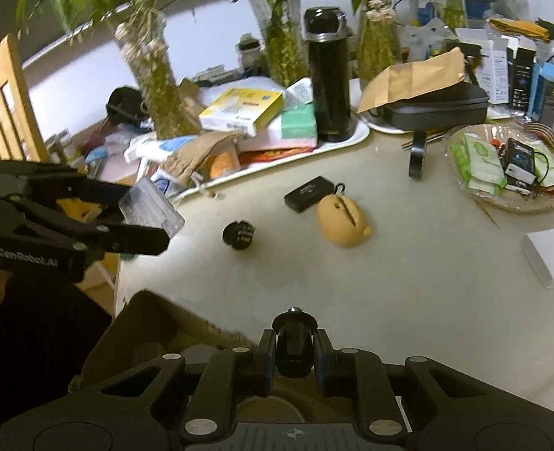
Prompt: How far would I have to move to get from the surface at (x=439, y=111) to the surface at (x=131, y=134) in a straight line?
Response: It's about 74.8 centimetres.

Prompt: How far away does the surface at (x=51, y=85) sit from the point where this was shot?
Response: 86.6 centimetres from the camera.

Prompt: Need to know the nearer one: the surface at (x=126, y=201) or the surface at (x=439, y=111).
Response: Should be the surface at (x=126, y=201).

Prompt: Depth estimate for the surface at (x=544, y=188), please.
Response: I'd say 35.1 centimetres.

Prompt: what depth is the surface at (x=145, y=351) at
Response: Roughly 24.9 centimetres from the viewpoint.

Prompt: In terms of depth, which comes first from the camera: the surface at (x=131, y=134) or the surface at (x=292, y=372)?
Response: The surface at (x=292, y=372) is in front.

